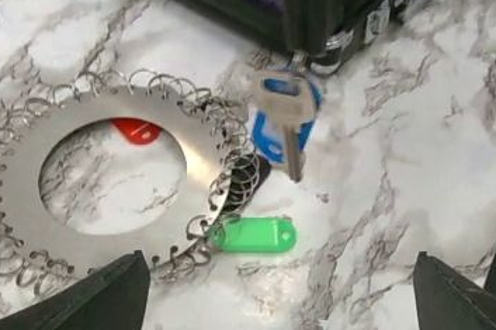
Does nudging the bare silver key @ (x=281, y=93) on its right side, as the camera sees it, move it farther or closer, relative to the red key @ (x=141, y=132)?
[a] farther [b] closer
b
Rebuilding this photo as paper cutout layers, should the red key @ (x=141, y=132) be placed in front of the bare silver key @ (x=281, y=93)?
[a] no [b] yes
a
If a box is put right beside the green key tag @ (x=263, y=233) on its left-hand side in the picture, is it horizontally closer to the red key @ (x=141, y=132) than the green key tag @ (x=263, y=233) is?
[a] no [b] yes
b
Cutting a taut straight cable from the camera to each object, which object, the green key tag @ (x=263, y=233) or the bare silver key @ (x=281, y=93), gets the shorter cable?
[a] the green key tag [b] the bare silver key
b
